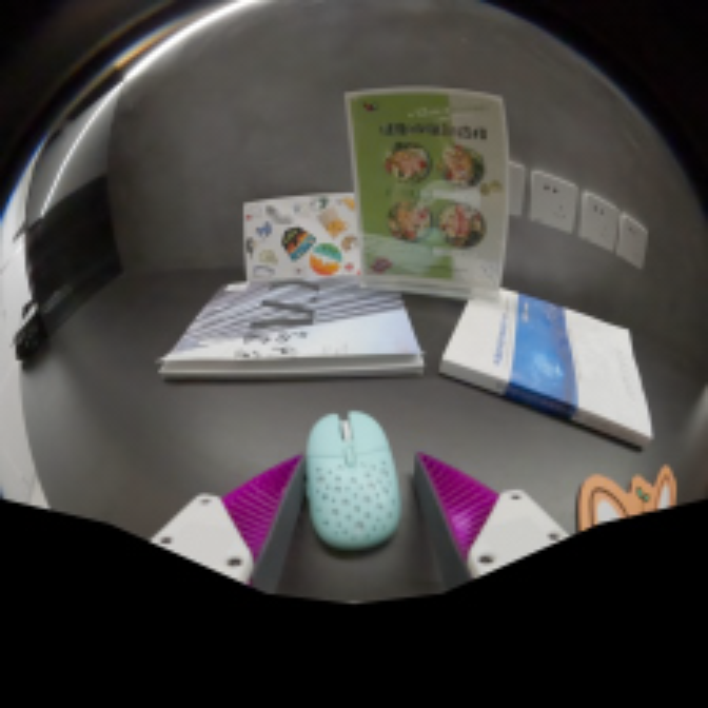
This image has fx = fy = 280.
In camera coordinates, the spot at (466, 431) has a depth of 221 mm.
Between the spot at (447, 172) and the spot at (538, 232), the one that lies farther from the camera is the spot at (538, 232).
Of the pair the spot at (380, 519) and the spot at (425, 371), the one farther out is the spot at (425, 371).
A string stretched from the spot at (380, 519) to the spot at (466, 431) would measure 127 mm.
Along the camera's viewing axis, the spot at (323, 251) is 439 mm out.
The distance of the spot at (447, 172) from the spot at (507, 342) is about 228 mm.
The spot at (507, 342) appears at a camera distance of 280 mm.
